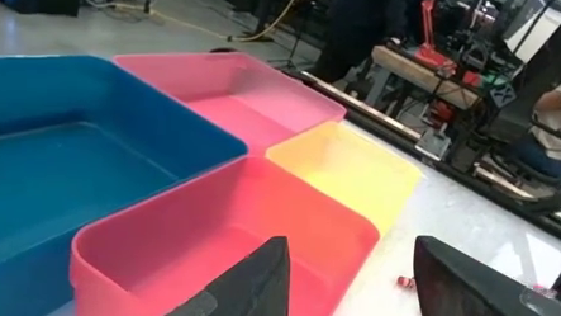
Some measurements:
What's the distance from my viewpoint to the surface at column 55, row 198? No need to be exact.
34 centimeters

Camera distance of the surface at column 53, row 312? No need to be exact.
25 centimeters

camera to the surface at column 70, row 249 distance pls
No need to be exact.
21 centimeters

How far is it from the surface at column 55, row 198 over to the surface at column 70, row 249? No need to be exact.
15 centimeters

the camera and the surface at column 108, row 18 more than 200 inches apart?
no

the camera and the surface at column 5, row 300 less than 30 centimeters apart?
yes

